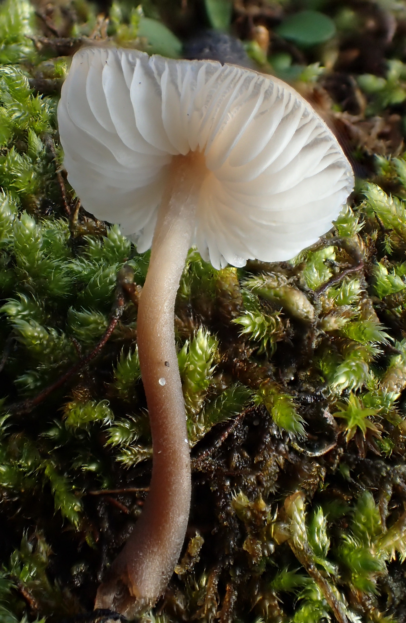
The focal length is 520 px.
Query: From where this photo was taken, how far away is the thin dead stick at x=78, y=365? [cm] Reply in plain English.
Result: Somewhere near 3.5 cm.
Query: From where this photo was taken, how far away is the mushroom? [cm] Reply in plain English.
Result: Somewhere near 3.3 cm.
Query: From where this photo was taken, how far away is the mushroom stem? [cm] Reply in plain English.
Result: Somewhere near 3.2 cm.
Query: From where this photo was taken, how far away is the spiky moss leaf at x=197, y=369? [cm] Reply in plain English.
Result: Somewhere near 3.6 cm.
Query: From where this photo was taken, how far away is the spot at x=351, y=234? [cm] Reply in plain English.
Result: Somewhere near 4.6 cm.
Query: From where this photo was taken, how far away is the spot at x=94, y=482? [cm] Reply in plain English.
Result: Somewhere near 3.4 cm.
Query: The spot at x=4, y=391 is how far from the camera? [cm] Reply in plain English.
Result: Somewhere near 3.6 cm.
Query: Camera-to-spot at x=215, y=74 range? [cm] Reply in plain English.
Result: Maybe 2.6 cm.
